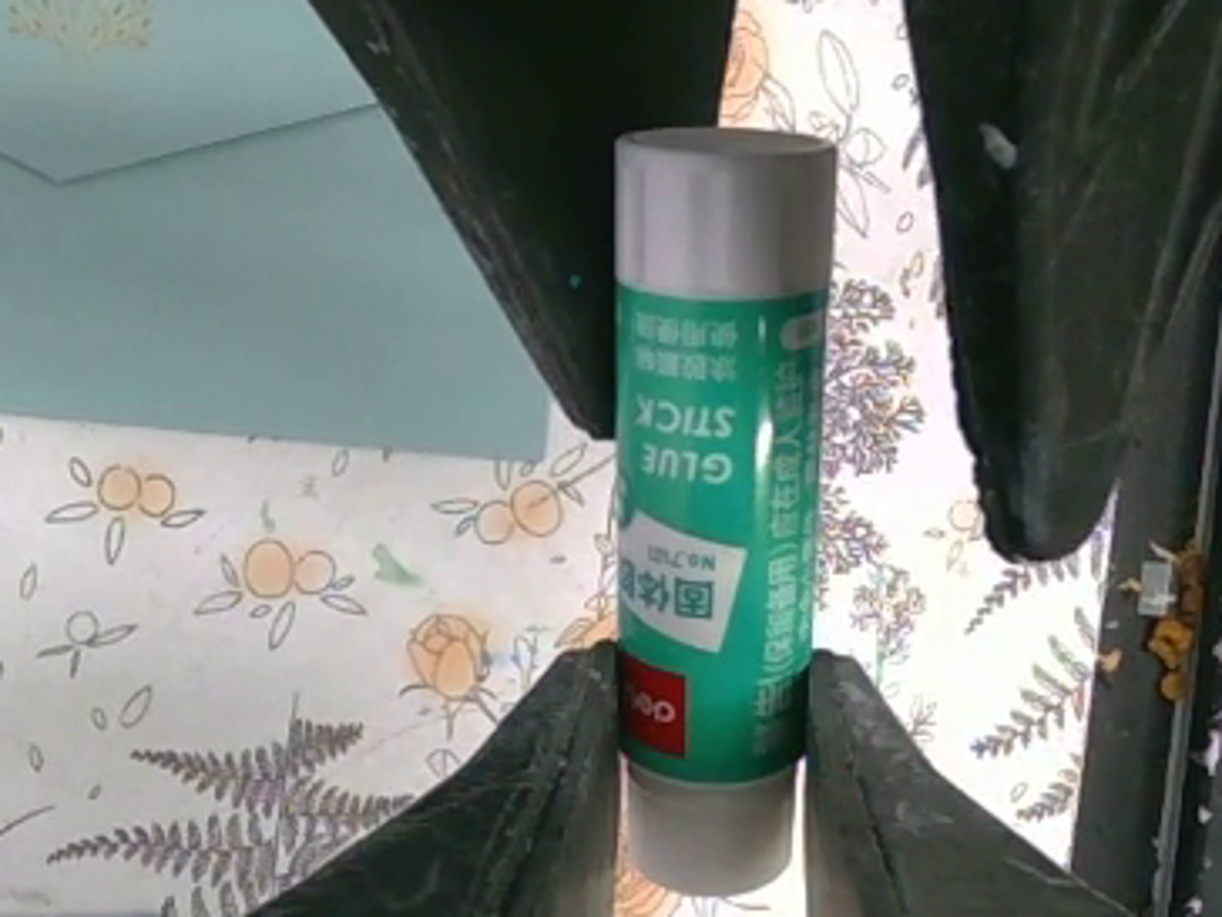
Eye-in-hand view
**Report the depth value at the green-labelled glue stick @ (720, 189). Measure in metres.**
0.118 metres

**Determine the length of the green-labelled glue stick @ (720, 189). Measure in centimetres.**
7.3 centimetres

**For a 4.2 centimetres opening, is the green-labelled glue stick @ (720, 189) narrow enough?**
yep

